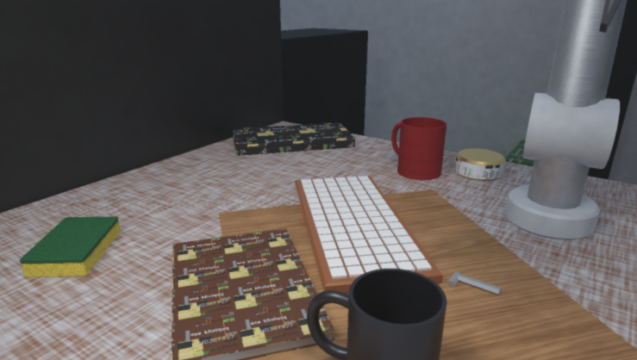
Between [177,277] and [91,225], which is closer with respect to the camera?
[177,277]

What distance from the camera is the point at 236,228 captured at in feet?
2.00

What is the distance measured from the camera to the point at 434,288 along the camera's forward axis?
1.097 ft

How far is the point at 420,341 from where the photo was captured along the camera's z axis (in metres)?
0.30

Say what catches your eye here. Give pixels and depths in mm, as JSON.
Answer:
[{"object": "box", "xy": [291, 139], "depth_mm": 936}, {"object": "sponge", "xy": [71, 247], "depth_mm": 523}, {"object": "book", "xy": [240, 301], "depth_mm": 443}, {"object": "mug", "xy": [420, 147], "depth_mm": 762}]

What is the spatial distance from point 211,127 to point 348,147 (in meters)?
0.30

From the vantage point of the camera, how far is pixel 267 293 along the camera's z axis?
0.46 meters

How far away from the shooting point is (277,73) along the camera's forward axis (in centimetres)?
112.3

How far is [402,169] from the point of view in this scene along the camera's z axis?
798 millimetres

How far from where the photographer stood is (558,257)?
545 millimetres

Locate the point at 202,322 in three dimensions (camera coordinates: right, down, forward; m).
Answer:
(-0.107, 0.132, 0.413)

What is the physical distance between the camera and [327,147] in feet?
3.10

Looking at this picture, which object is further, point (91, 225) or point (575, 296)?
point (91, 225)

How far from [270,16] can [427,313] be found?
883 millimetres

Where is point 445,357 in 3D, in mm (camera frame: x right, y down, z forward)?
(111, 155, 387)

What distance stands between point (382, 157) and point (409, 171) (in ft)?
0.40

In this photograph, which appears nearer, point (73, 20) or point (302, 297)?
point (302, 297)

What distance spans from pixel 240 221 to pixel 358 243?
18.2 cm
